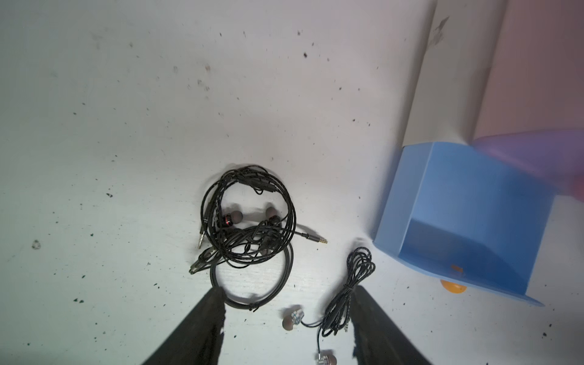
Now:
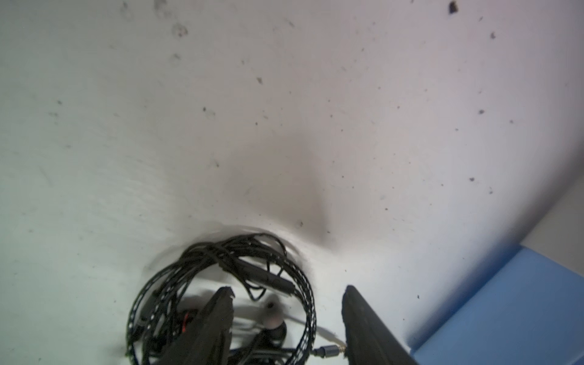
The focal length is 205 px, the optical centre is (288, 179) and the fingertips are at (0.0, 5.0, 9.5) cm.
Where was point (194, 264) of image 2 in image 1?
[227, 179]
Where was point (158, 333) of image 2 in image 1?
[213, 226]
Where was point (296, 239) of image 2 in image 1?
[272, 168]
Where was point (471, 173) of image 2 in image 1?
[352, 117]
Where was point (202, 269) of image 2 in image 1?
[229, 185]
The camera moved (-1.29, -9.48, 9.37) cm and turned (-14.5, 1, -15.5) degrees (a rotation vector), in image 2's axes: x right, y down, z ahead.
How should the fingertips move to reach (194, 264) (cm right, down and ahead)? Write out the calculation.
In image 1: (227, 179)
Lens distortion: small
Without the rotation = (227, 179) rotated by (14.5, -1, 15.5) degrees = (230, 109)
Disparity in y = 109 - 264 = -155 px
Pixels from centre = 109 - 179 = -70 px
Depth = (focal length × move down - pixels from centre × move ahead) / disparity = (205 × (-9.48) - (-70) × 9.37) / (-155) = (-1943.4 - (-655.9)) / (-155) = -1287.5 / (-155) = 8.3 cm
Right of the camera ≈ -3.8 cm
Down from the camera ≈ 3.2 cm
Offset = (right, down, depth) - fingertips = (-3.8, 3.2, 8.3) - (0.0, 5.0, 9.5) = (-3.8, -1.8, -1.2) cm
Would the fingertips close on that exact spot? no
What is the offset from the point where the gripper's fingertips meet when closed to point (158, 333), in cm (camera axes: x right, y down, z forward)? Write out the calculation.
In image 1: (213, 226)
Lens distortion: small
Without the rotation = (213, 226) rotated by (14.5, -1, 15.5) degrees = (207, 152)
Disparity in y = 152 - 333 = -181 px
Pixels from centre = 152 - 179 = -27 px
Depth = (focal length × move down - pixels from centre × move ahead) / disparity = (205 × (-9.48) - (-27) × 9.37) / (-181) = (-1943.4 - (-252.99)) / (-181) = -1690.41 / (-181) = 9.3 cm
Right of the camera ≈ -5.9 cm
Down from the camera ≈ 6.6 cm
Offset = (right, down, depth) - fingertips = (-5.9, 6.6, 9.3) - (0.0, 5.0, 9.5) = (-5.9, 1.6, -0.2) cm
Would the fingertips close on that exact spot? no
